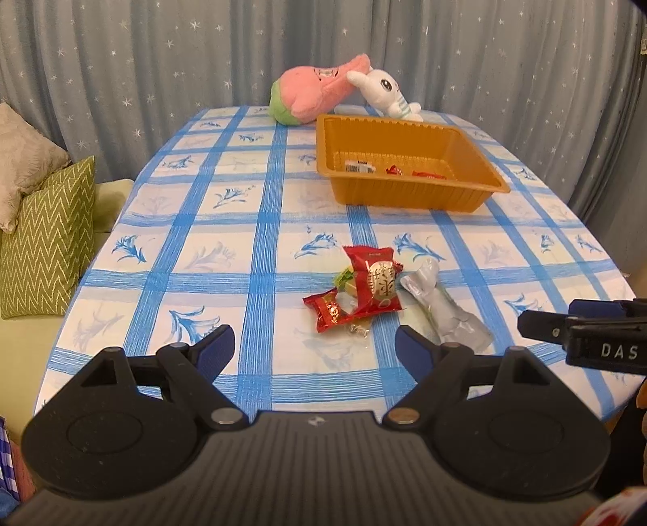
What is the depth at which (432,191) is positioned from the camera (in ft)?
1.215

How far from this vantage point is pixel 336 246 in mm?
343

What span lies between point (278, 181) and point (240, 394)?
0.321 metres

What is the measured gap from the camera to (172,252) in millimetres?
325

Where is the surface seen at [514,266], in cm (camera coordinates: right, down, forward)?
(25.5, 1.4, 32.5)

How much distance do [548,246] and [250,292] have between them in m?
0.424

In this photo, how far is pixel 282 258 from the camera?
326 millimetres

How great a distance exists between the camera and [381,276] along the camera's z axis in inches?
9.96

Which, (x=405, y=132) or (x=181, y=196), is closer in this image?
(x=181, y=196)

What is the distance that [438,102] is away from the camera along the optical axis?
0.834m

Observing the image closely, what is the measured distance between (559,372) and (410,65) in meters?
0.839

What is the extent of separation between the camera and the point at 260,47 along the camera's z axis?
0.687m

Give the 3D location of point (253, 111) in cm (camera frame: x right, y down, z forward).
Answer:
(-16.4, -38.3, 72.5)

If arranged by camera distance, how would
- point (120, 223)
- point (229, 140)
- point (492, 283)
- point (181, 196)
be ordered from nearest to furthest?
point (492, 283) < point (120, 223) < point (181, 196) < point (229, 140)

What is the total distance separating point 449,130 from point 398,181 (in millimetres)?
231

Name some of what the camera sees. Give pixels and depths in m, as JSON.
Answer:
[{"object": "pink plush", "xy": [311, 95], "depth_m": 0.545}, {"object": "white rabbit plush", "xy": [386, 93], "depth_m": 0.547}, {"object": "silver pouch", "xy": [445, 310], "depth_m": 0.255}, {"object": "orange tray", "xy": [404, 194], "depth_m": 0.380}]

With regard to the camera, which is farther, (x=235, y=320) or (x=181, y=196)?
(x=181, y=196)

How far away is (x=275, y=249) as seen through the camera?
1.102ft
